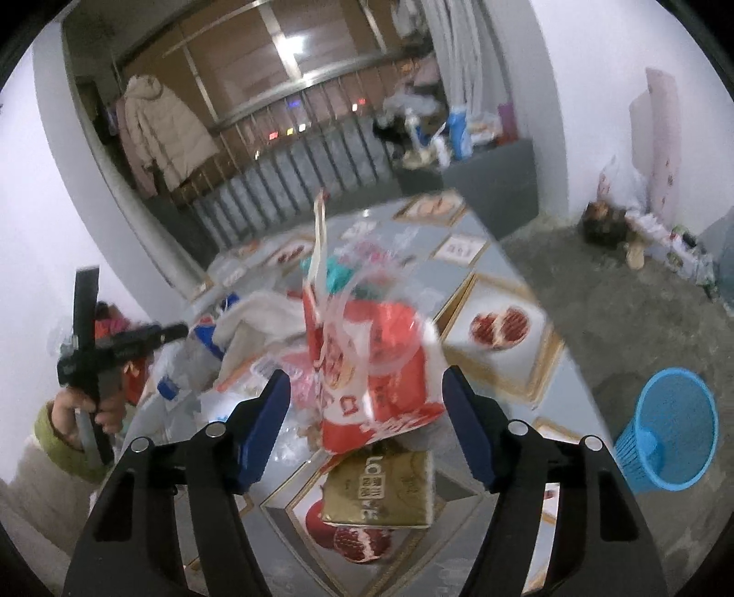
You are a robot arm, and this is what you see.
[request] the gold pack at (380, 487) or the surface at (408, 158) nearer to camera
Use a full sentence.
[reply] In this photo, of the gold pack at (380, 487) and the surface at (408, 158), the one closer to the camera is the gold pack at (380, 487).
[request] the surface at (296, 124) or the snack bag at (376, 367) nearer to camera
Use a full sentence.
[reply] In this photo, of the surface at (296, 124) and the snack bag at (376, 367), the one closer to the camera is the snack bag at (376, 367).
[request] the surface at (277, 166) or the surface at (426, 432) nearer to camera
Use a full sentence.
[reply] In this photo, of the surface at (277, 166) and the surface at (426, 432), the one closer to the camera is the surface at (426, 432).
